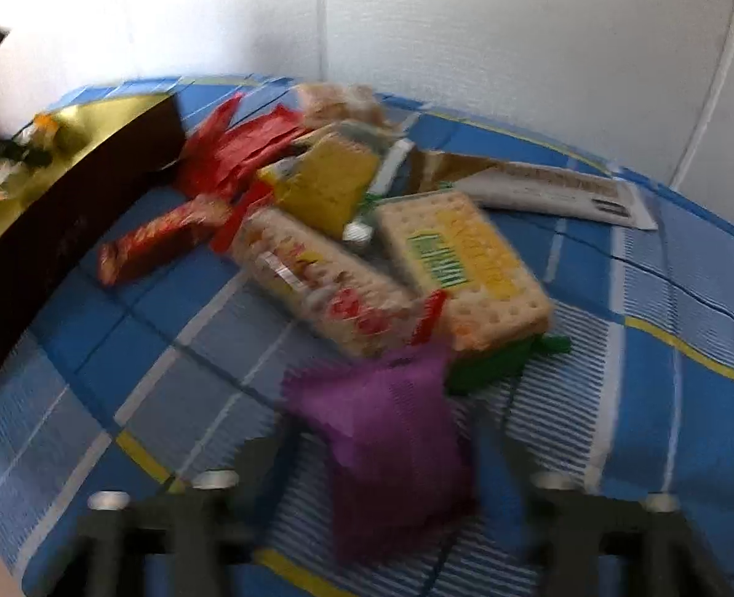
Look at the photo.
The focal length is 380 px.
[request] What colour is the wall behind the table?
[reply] White or pale grey
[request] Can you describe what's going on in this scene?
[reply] An assortment of wrapped snacks is spread over a checked cloth, with a dark box with a shiny gold inside at the left. A pale wall stands behind them, and the blurry dark tips of a gripper show at the bottom.
[request] Which has more distance from the camera: the spot located at (x=325, y=177) or the purple packet located at (x=379, y=412)?
[reply] The spot located at (x=325, y=177).
[request] The blue checked cloth located at (x=699, y=368) is how far from the camera in meters?
[reply] Around 0.127 m.
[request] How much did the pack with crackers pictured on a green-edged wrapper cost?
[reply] I can't tell its price from the photo.
[request] How far is the spot located at (x=325, y=177) to point (x=77, y=352) in meters?
[reply] Around 0.150 m.
